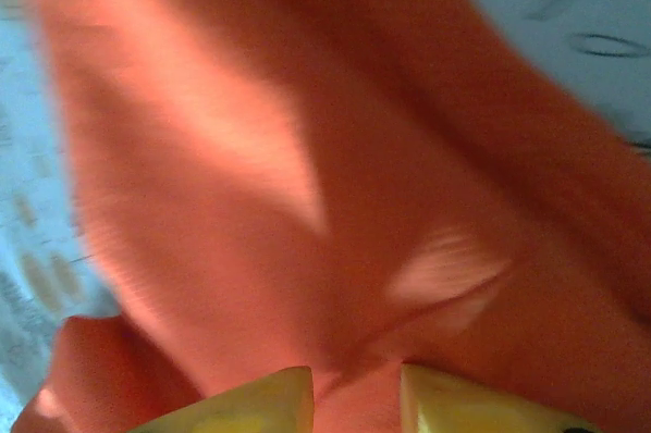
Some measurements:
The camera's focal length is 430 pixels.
- left-right and up-down from the tool axis to the blurred cloth seen at (327, 235): 0.6 cm to the left, 3.0 cm up.
- the blurred cloth seen at (327, 235) approach depth from fingertips: 1.4 cm.
